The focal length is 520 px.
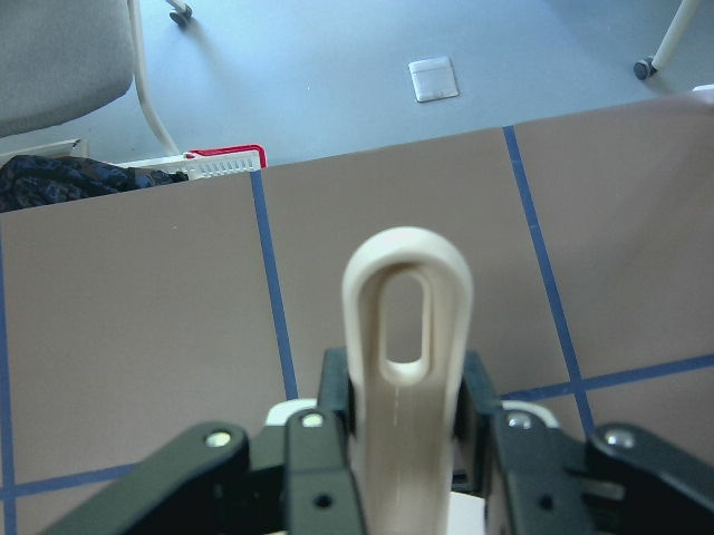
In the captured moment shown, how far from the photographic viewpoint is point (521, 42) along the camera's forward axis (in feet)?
4.442

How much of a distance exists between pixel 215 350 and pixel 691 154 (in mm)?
461

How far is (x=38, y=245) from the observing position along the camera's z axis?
18.38 inches

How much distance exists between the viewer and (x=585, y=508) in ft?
0.259

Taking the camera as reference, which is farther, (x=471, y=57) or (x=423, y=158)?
(x=471, y=57)

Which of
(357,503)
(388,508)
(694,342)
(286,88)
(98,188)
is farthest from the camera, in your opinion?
(286,88)

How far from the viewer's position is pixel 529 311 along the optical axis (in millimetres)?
444

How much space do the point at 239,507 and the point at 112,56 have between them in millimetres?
1027

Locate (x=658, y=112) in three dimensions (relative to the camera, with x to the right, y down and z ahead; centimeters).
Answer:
(27.6, -14.4, 47.9)

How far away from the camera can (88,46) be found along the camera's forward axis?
934mm

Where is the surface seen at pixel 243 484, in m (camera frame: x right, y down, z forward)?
(-0.023, 0.042, 0.100)

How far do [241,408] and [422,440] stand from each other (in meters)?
0.317

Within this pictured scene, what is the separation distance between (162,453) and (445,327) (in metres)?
0.071

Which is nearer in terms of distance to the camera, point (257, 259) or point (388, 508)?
point (388, 508)

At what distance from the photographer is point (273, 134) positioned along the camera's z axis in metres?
1.296

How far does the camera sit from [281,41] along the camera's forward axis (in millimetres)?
1369

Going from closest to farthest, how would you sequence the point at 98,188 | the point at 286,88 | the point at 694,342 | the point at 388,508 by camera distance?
the point at 388,508, the point at 694,342, the point at 98,188, the point at 286,88

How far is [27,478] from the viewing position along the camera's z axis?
42.2 centimetres

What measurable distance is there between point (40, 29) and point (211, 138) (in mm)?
432

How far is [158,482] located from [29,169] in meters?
1.143

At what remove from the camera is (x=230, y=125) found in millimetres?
1307

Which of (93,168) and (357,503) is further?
(93,168)

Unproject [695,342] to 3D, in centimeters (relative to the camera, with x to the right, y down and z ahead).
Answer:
(28.0, 6.4, 43.2)
